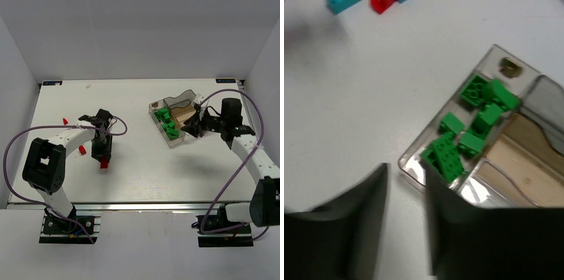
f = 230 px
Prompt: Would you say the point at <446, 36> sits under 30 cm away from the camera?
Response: No

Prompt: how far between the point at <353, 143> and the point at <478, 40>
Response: 28.7 cm

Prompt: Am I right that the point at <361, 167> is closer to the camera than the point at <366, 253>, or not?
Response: No

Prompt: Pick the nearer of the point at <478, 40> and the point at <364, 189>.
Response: The point at <364, 189>

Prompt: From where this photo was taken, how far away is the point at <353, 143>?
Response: 33.7 cm

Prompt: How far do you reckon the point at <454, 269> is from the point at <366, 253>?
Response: 4.3 cm

